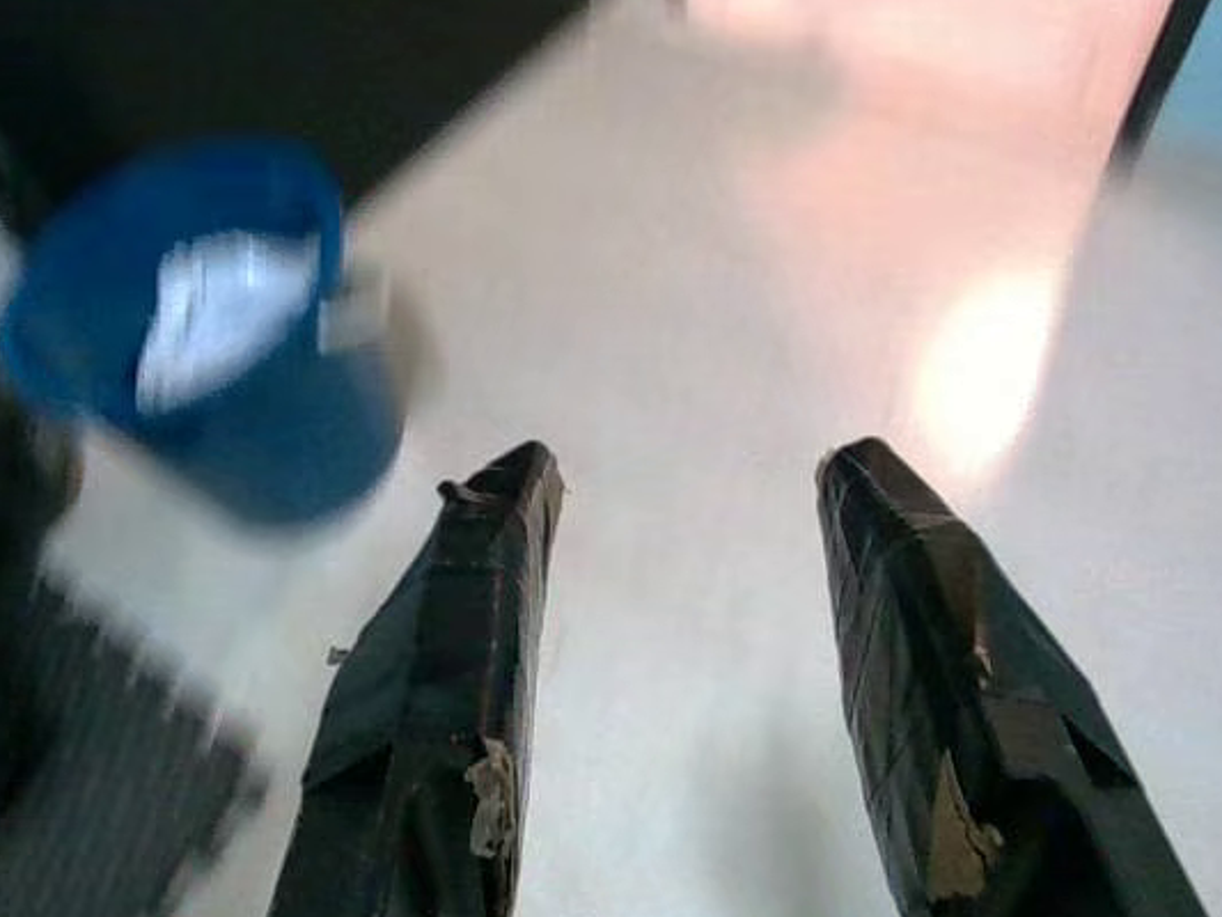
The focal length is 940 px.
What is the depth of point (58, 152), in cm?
87.2
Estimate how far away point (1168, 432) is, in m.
0.88
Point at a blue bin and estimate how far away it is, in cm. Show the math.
Pixel: (292, 441)
Opposite edges: (138, 159), (231, 509)
Apparent size = sqrt((231 - 138)**2 + (509 - 159)**2) = 362 px
True size ~ 35.1 cm
Distance = focal length * true size / apparent size = 940 * 35.1 / 362 = 91.1 cm
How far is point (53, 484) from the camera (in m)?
0.97
